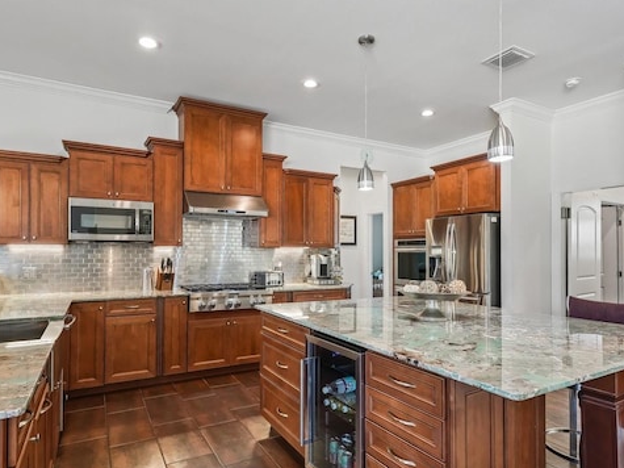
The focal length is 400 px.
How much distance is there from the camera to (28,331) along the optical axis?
256 cm

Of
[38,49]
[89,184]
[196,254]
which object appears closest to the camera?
[38,49]

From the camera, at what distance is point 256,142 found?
4.63m

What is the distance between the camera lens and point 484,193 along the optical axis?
4.72m

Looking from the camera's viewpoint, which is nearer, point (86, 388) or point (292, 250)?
point (86, 388)

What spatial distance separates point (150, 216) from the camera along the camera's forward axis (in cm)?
405

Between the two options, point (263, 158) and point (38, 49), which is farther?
point (263, 158)

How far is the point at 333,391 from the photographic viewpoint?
7.40 ft

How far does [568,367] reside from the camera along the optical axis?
148cm

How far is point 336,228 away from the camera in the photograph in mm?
5493

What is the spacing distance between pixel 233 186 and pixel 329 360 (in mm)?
2703

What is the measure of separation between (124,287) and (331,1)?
11.1ft

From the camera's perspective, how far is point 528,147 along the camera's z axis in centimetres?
461

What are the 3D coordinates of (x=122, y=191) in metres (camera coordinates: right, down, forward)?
(-1.92, -0.43, 3.98)

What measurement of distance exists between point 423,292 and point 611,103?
3.48 metres

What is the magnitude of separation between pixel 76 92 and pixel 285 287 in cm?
308

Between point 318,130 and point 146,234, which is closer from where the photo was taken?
point 146,234

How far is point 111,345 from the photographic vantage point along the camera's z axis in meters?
3.64

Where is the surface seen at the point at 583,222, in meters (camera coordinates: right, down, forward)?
(3.29, -0.13, 4.89)

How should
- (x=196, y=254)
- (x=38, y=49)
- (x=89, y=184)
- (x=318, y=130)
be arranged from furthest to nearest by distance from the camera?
(x=318, y=130), (x=196, y=254), (x=89, y=184), (x=38, y=49)

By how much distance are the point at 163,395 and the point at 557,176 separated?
4.96 meters

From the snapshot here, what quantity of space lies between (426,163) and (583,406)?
534 centimetres

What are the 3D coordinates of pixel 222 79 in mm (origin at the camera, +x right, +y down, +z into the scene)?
(-864, -1482, 3832)
